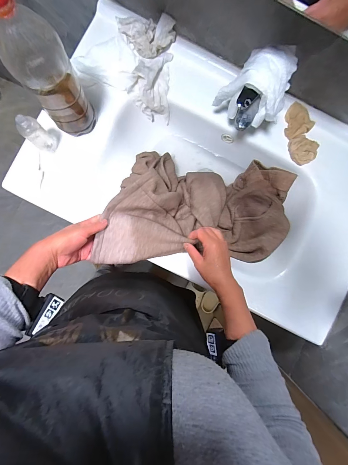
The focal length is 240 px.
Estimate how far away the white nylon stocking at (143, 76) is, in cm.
55.2
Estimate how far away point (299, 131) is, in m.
0.537
